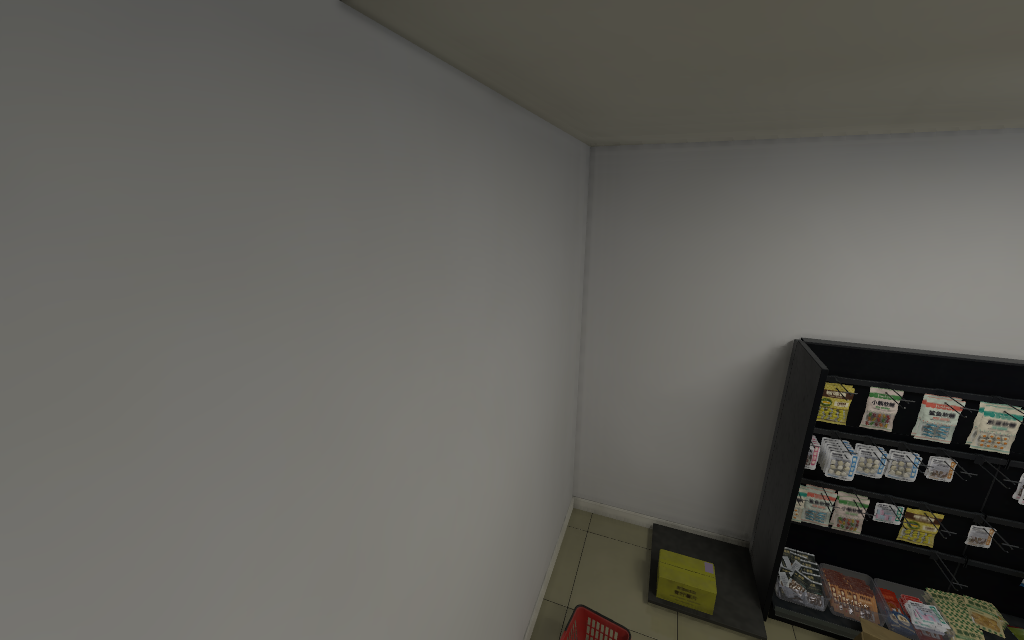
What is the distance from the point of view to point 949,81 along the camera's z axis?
1039 millimetres

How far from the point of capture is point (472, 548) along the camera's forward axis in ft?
4.359

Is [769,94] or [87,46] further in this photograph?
[769,94]

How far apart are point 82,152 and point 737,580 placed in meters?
3.267

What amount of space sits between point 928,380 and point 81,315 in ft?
9.962

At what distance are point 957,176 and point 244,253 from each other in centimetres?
280.7

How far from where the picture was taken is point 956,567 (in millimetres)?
2230

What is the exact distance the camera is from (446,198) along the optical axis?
94.9 centimetres

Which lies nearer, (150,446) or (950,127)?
(150,446)

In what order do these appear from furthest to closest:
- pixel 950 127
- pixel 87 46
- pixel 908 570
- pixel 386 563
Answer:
1. pixel 908 570
2. pixel 950 127
3. pixel 386 563
4. pixel 87 46

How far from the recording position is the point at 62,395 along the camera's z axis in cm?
36.8

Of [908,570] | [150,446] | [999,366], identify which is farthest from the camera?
[908,570]

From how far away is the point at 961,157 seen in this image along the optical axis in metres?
1.835

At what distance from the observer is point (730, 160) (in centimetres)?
215.7

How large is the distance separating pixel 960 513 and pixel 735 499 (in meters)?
1.051

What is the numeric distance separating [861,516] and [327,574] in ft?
9.304

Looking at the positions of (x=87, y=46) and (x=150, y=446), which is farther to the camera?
(x=150, y=446)

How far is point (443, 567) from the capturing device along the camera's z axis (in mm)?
1141

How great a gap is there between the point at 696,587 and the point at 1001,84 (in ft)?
8.027

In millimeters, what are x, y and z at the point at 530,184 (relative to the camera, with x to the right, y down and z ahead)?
(68, -499, 1483)

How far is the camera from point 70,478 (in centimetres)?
37.9

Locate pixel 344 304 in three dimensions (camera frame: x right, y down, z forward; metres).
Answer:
(-0.283, -0.026, 0.681)

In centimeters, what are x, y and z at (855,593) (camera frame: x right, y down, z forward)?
(190.5, 151.7, 223.3)
